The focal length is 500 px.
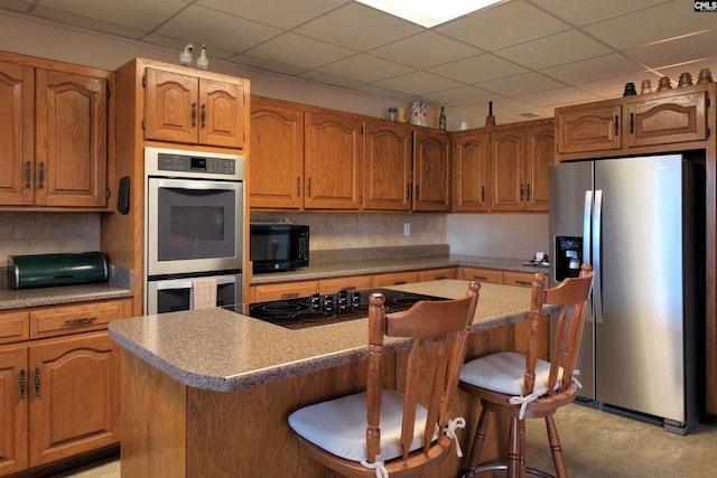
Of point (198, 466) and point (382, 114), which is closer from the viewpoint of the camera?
point (198, 466)

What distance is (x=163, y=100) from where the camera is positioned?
277 centimetres

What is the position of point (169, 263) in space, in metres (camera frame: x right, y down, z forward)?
(-1.05, 0.14, 2.79)

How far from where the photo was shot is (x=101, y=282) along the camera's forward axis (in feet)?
9.53

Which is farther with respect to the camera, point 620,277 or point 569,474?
point 620,277

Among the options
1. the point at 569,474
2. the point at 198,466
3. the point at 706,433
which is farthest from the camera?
the point at 706,433

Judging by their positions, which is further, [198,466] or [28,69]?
[28,69]

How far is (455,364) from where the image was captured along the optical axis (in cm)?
143

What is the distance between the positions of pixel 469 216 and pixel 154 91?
11.1 feet

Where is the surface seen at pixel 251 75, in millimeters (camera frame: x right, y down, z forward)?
(-805, -1230, 3770)

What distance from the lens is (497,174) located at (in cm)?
450

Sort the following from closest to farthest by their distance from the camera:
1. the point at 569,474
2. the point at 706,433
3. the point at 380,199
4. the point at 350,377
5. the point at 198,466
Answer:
the point at 198,466 < the point at 350,377 < the point at 569,474 < the point at 706,433 < the point at 380,199

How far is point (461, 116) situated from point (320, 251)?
2.25 m

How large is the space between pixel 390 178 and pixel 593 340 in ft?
6.66

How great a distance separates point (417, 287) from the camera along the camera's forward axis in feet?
8.54

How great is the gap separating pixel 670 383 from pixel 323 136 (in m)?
2.84

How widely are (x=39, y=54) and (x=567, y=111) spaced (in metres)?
3.41

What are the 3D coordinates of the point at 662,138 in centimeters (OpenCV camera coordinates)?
(193, -64, 318)

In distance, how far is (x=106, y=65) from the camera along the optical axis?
3.08 metres

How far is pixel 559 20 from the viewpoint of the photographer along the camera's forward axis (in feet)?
9.22

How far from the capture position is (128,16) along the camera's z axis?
281 cm

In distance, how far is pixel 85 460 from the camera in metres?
2.61

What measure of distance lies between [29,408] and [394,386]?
1.81 m
